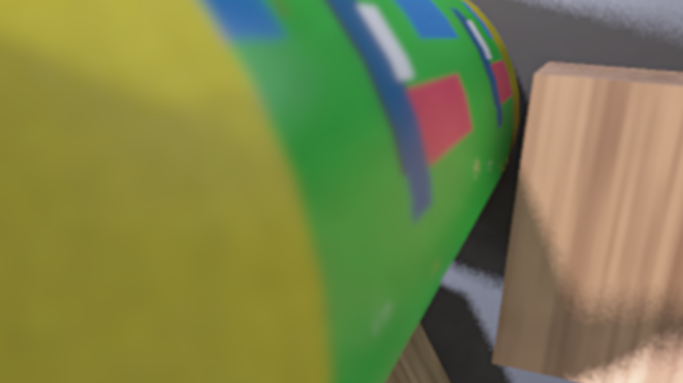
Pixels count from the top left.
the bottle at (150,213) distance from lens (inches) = 0.9
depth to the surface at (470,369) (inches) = 6.5
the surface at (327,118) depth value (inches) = 1.5
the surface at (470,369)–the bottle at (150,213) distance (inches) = 6.1
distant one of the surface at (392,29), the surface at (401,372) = surface at (401,372)
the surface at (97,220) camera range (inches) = 0.8
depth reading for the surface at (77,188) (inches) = 0.8
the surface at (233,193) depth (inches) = 1.1
